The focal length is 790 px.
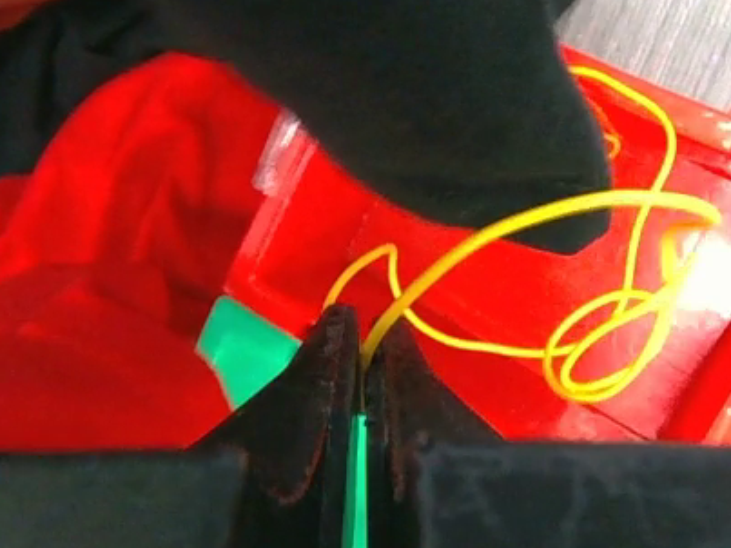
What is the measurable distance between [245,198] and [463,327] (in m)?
0.11

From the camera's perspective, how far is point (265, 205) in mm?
257

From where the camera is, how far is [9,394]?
0.557 feet

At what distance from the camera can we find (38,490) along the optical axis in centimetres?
3.4

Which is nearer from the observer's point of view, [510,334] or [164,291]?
[164,291]

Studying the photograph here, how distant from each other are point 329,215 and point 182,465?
0.25 metres

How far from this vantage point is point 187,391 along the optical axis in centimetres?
19.6

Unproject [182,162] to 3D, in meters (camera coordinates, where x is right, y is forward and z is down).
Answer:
(-0.077, 0.330, -0.047)

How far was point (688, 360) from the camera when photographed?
0.940 ft

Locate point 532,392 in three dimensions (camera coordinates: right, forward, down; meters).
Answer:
(0.063, 0.301, 0.045)

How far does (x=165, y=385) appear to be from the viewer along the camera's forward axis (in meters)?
0.19

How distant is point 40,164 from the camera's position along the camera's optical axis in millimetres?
336

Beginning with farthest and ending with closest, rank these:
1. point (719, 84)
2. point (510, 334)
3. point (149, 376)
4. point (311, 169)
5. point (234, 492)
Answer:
point (510, 334) > point (719, 84) > point (311, 169) > point (149, 376) > point (234, 492)

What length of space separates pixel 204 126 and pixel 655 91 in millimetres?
185

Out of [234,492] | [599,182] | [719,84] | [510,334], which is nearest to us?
[234,492]

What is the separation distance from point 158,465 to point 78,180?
31.8cm

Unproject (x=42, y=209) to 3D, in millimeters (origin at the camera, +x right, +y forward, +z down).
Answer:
(-135, 328, -27)

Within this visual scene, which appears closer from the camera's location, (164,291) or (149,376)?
(149,376)

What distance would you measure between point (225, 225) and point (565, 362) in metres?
0.15

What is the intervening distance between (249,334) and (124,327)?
0.225 feet

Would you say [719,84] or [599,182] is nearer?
[599,182]

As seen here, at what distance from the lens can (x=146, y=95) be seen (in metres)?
0.32

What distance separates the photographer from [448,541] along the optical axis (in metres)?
0.03
